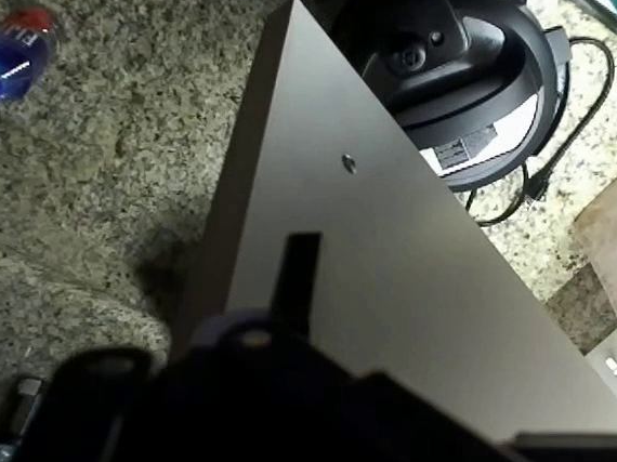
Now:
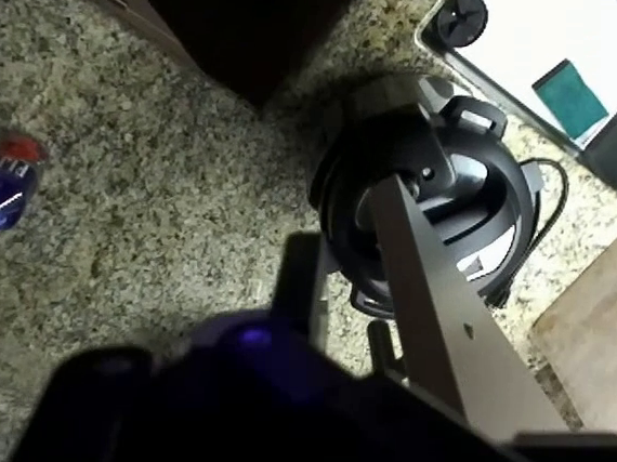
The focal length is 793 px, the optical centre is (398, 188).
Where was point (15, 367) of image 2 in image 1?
[47, 244]
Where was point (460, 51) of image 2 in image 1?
out of view
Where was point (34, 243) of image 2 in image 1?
[57, 121]
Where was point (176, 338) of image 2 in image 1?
[204, 221]
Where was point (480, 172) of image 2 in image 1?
[496, 38]
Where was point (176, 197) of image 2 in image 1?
[195, 74]
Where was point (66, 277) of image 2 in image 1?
[92, 156]
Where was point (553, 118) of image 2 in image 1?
out of view
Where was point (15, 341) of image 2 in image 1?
[47, 219]
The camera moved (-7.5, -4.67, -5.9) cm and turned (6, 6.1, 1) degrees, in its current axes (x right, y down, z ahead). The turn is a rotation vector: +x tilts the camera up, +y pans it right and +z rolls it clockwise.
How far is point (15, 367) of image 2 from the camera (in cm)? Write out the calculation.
In image 1: (47, 244)
Lens distortion: small
Corrected for the turn = (47, 244) rotated by (-6, -6.1, -1) degrees = (-63, 341)
Shift in x = -63 - 15 = -78 px
Pixels from centre = -63 - 398 = -461 px
Depth = (focal length * move right - pixels from centre * move ahead) / shift = (793 * (-7.5) - (-461) * (-5.9)) / (-78) = (-5947.5 - 2719.9) / (-78) = -8667.4 / (-78) = 111.1 cm
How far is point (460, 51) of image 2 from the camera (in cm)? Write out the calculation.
In image 1: out of view, so can't triangulate
Estimated depth ≈ 117.8 cm
